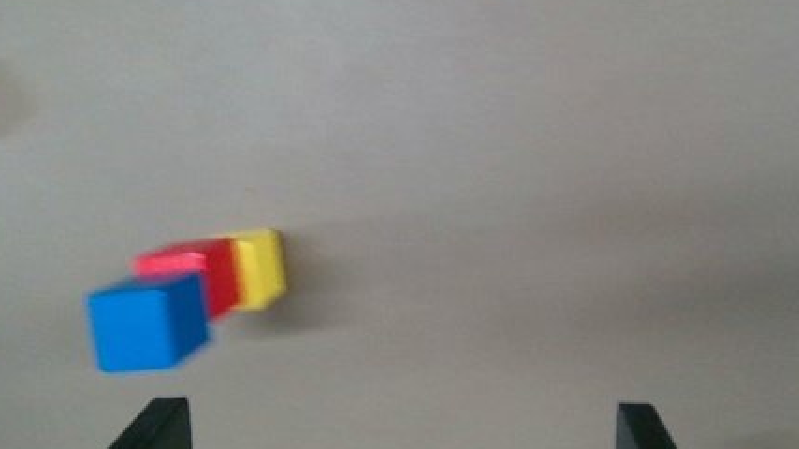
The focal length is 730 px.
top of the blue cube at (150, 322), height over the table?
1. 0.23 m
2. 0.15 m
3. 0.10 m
2
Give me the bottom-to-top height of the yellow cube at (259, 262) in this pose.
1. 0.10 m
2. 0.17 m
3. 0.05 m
3
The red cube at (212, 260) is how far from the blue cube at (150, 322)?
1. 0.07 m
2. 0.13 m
1
